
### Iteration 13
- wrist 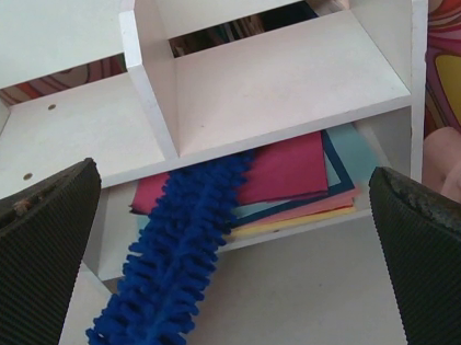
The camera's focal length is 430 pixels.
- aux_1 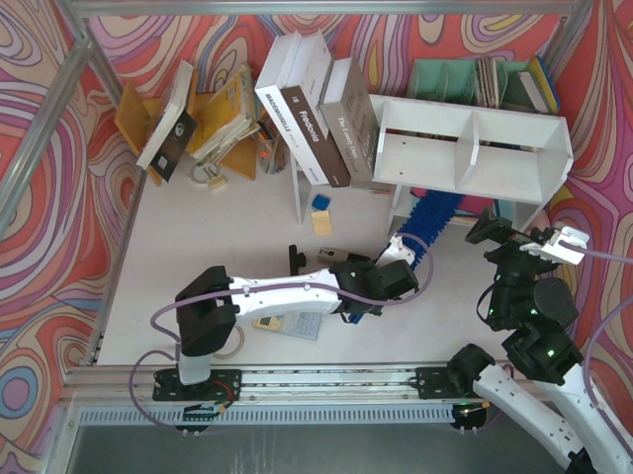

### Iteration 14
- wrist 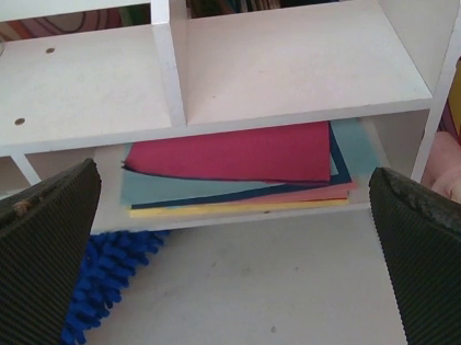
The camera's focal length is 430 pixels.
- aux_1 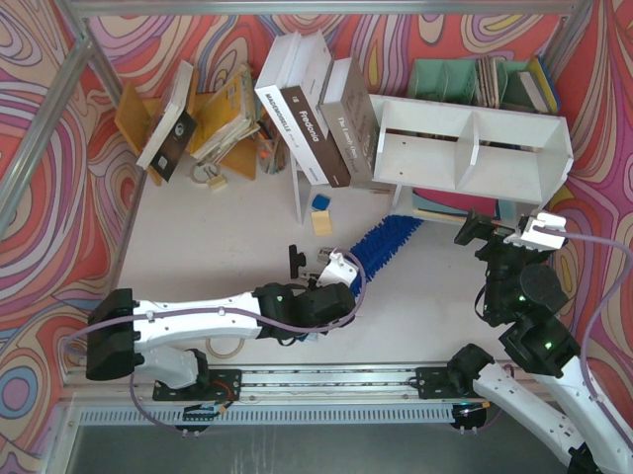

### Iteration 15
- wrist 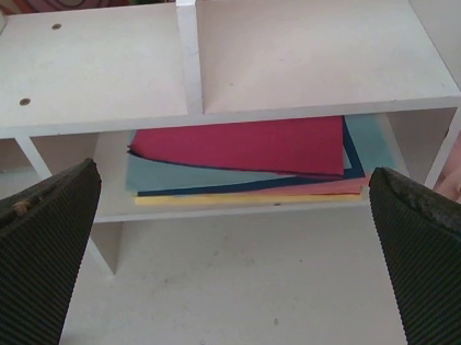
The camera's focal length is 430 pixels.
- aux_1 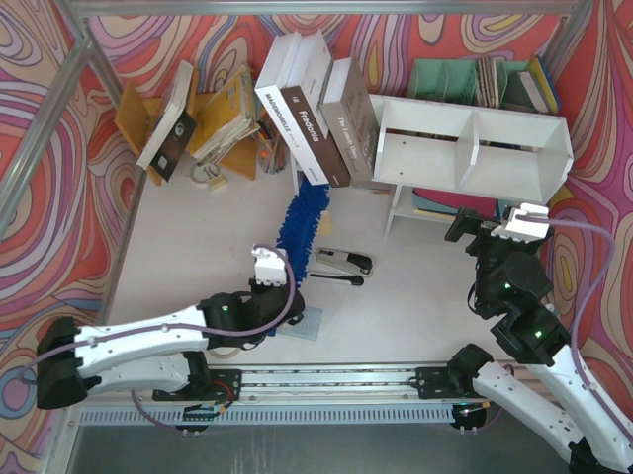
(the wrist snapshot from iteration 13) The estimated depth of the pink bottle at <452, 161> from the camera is 497 mm.
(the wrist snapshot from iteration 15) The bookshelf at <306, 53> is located 211 mm from the end effector's fingertips.
